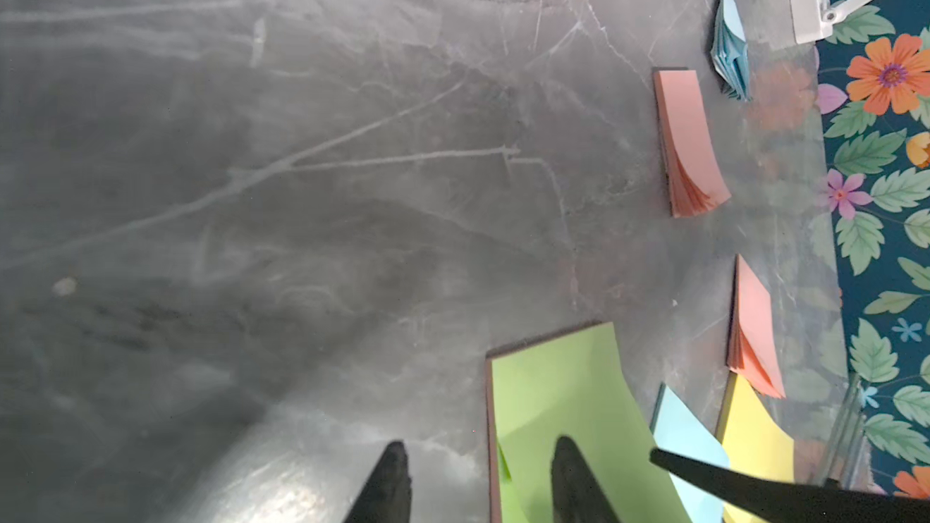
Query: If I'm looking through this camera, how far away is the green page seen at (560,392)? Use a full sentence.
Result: The depth of the green page seen at (560,392) is 179 mm.
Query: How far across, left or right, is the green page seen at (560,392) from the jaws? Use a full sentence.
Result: To line the gripper up with the green page seen at (560,392), it needs to move 27 mm right.
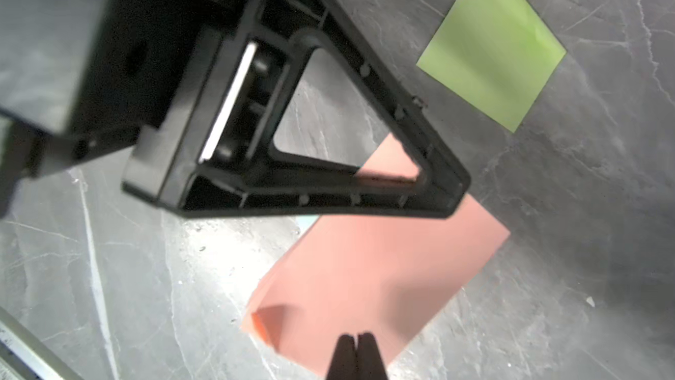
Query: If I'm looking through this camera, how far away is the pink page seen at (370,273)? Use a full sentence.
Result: The depth of the pink page seen at (370,273) is 111 mm.
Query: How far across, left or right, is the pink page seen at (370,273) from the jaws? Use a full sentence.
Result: To line the gripper up with the pink page seen at (370,273), it needs to move 7 mm right.
